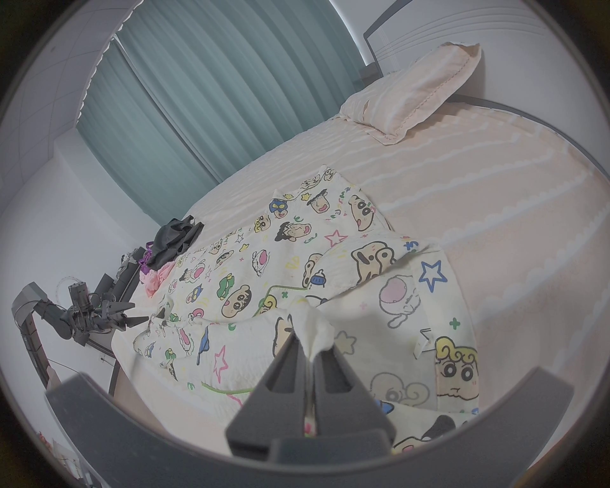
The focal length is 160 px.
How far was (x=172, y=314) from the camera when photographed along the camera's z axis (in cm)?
29.0

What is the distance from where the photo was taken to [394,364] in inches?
3.69

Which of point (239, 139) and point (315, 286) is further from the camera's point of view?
point (239, 139)

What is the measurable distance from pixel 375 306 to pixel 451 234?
0.110m

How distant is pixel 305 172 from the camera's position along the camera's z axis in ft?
1.353

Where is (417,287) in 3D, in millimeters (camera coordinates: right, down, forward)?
(93, 36, 117)

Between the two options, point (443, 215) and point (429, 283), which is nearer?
point (429, 283)

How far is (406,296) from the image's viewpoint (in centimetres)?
12.0

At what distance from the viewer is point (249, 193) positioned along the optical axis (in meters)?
0.558

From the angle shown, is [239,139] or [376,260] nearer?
[376,260]

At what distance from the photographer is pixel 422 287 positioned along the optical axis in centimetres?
11.2

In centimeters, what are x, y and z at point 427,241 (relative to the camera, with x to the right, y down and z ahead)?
(10.2, -0.2, 11.7)

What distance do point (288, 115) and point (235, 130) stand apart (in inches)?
19.85

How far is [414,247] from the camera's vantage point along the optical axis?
11.8cm

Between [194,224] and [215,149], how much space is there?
1.100 metres

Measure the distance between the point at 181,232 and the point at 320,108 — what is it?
140.5 cm

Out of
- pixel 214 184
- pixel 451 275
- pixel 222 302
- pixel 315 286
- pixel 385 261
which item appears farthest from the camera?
pixel 214 184

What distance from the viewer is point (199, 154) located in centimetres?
140.3

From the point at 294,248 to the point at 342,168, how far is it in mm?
212

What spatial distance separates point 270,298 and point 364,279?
4.29 inches

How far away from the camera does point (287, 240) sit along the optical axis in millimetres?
247

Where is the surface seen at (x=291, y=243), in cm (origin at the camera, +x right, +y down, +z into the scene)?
(-1.9, -0.1, 24.0)

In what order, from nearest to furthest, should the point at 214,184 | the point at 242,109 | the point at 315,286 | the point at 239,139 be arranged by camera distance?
the point at 315,286 < the point at 242,109 < the point at 239,139 < the point at 214,184
